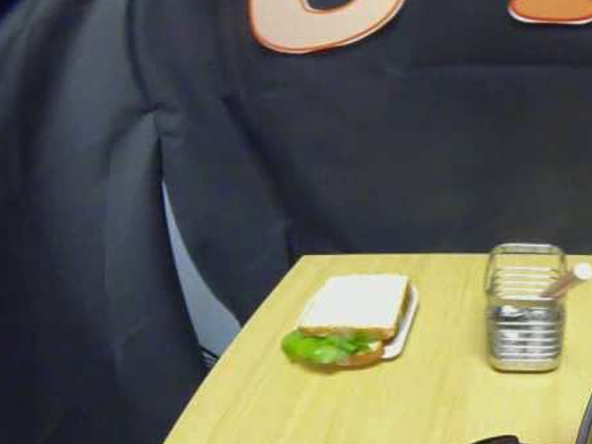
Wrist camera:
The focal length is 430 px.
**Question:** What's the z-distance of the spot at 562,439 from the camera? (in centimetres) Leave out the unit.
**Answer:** 14.6

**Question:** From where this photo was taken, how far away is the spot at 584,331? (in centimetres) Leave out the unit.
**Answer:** 21.3

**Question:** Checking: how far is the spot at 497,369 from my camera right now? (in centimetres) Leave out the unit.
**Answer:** 20.8

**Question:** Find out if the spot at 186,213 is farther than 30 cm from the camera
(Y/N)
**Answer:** Y

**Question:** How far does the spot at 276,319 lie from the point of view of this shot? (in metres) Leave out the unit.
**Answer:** 0.337

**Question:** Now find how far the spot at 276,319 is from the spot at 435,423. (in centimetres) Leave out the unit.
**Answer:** 17.4

